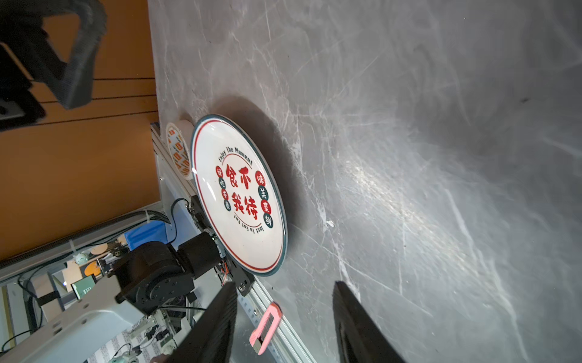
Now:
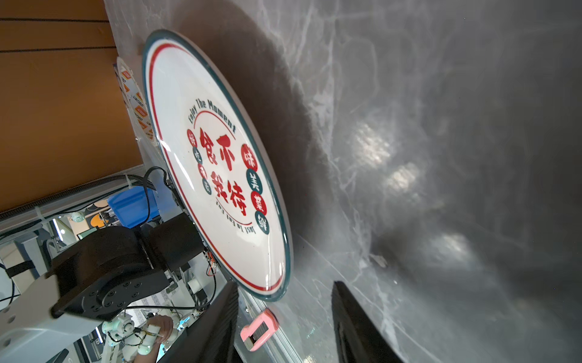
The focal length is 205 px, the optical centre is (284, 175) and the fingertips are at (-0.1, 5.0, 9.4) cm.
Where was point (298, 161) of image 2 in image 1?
[287, 177]
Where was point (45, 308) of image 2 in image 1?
[111, 296]
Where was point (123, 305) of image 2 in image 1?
[161, 301]
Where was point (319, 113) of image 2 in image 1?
[295, 152]
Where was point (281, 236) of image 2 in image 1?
[281, 225]
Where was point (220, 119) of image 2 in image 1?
[242, 158]
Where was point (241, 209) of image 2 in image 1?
[253, 215]
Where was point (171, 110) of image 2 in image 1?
[206, 154]
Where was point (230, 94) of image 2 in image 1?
[253, 145]
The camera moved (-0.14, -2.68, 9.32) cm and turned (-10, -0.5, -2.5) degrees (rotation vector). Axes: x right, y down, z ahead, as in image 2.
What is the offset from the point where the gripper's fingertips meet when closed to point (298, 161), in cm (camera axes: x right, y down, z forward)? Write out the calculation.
In image 1: (287, 177)
Lens distortion: small
Without the rotation = (287, 177) rotated by (10, 0.5, 2.5) degrees = (290, 141)
Shift in y = 141 - 161 = -20 px
Pixels from centre = 141 - 175 = -34 px
Depth = (focal length * move down - pixels from centre * move ahead) / shift = (205 * (-2.68) - (-34) * 9.32) / (-20) = (-549.4 - (-316.88)) / (-20) = -232.52 / (-20) = 11.6 cm
Right of the camera = (x - centre x) * depth / focal length = (298 - 284) * 11.6 / 205 = 0.8 cm
Down from the camera = (y - centre y) * depth / focal length = (161 - 175) * 11.6 / 205 = -0.8 cm
Offset = (right, down, depth) - fingertips = (0.8, -0.8, 11.6) - (-0.1, 5.0, 9.4) = (0.9, -5.8, 2.2) cm
Is that point where the fingertips would close? no
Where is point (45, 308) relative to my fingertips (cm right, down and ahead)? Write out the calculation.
In image 1: (111, 296)
Lens distortion: small
Without the rotation = (111, 296) rotated by (10, 0.5, 2.5) degrees = (123, 245)
Shift in x = 123 - 45 = 78 px
Pixels from centre = 123 - 284 = -161 px
Depth = (focal length * move right - pixels from centre * move ahead) / shift = (205 * (-0.14) - (-161) * 9.32) / 78 = (-28.7 - (-1500.52)) / 78 = 1471.82 / 78 = 18.9 cm
Right of the camera ≈ -22.0 cm
Down from the camera ≈ 11.6 cm
Offset = (right, down, depth) - fingertips = (-22.0, 11.6, 18.9) - (-0.1, 5.0, 9.4) = (-21.9, 6.6, 9.5) cm
Is that point where the fingertips would close? no
